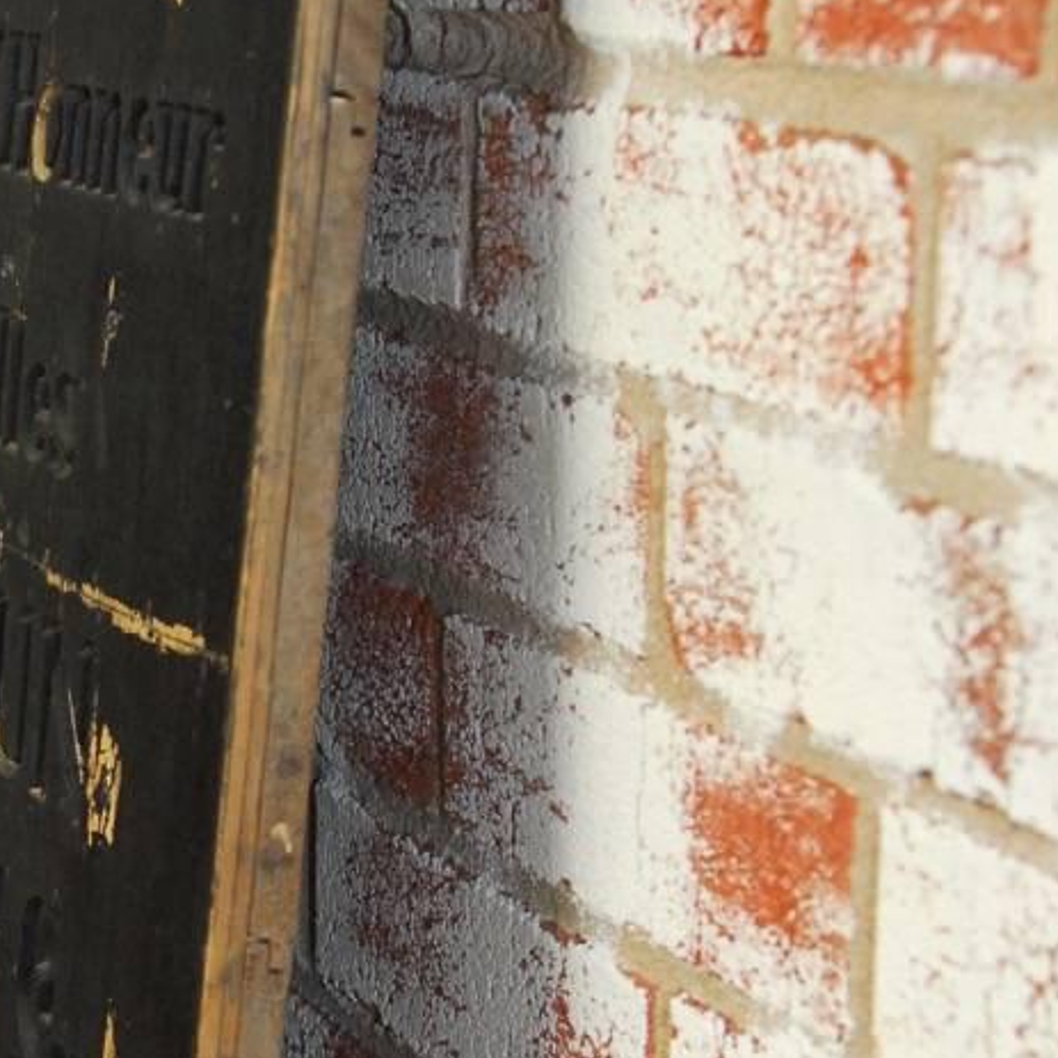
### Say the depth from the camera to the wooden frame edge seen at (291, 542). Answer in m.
Approximately 1.31 m.

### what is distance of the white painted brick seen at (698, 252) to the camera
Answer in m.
Approximately 1.28 m.

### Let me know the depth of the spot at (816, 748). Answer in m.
Approximately 1.25 m.

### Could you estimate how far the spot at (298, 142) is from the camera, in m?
Approximately 1.28 m.

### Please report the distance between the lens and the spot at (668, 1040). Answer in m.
Approximately 1.32 m.

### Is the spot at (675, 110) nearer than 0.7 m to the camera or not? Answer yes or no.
No.

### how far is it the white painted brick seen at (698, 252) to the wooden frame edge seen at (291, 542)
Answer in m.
Approximately 0.14 m.

